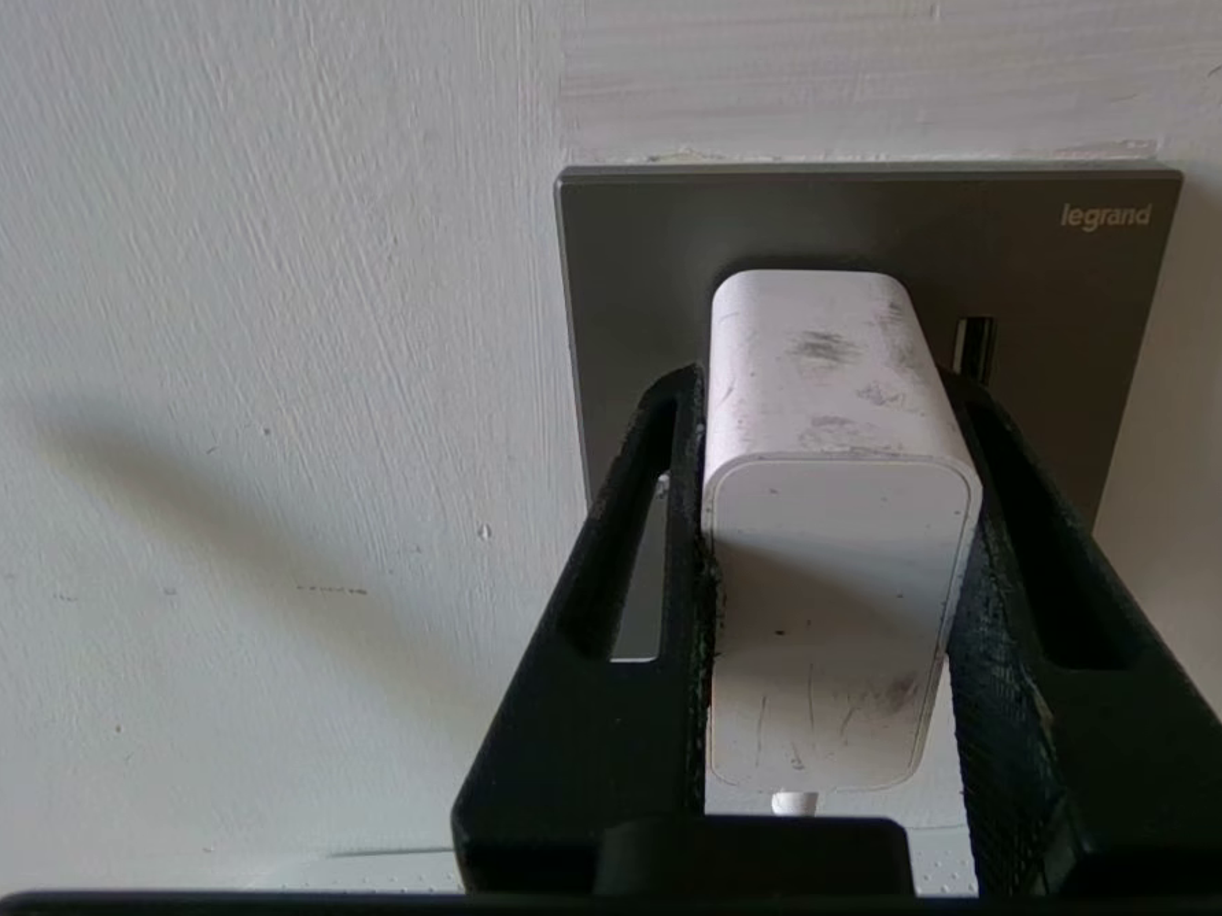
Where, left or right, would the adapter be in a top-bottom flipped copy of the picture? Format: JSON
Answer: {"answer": "right"}
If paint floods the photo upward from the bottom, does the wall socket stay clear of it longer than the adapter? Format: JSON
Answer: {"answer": "yes"}
